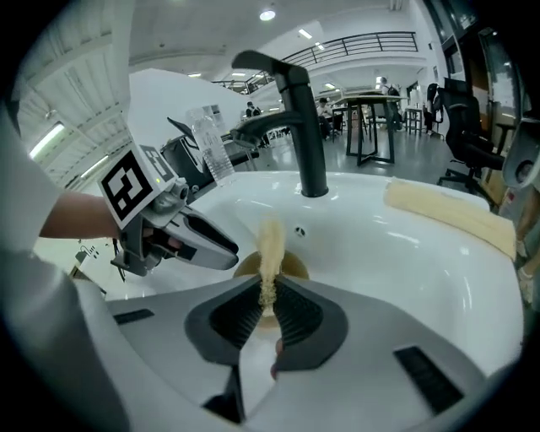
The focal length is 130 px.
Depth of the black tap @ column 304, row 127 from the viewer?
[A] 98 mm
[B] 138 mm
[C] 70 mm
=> [B] 138 mm
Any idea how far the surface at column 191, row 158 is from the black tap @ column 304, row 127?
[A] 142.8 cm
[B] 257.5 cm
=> [B] 257.5 cm
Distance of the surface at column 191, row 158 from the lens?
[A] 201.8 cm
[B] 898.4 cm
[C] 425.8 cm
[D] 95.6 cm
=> [A] 201.8 cm
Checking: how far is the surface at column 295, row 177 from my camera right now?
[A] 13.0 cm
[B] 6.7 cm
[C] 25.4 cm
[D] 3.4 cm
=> [C] 25.4 cm
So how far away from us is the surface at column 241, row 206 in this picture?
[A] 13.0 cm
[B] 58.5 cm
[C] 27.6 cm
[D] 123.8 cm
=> [C] 27.6 cm
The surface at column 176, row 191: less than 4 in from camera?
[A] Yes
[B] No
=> [B] No
